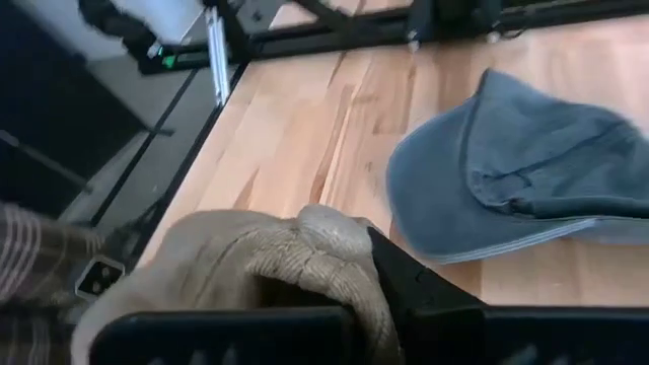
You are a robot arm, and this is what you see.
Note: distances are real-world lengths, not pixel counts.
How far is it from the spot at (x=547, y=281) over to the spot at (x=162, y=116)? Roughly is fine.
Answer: approx. 240 cm
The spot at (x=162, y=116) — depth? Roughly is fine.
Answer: approx. 221 cm
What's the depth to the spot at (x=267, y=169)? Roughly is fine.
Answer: approx. 45 cm
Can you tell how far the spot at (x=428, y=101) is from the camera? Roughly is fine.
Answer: approx. 43 cm
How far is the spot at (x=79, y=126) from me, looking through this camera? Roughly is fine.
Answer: approx. 192 cm
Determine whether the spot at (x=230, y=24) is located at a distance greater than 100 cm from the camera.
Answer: no
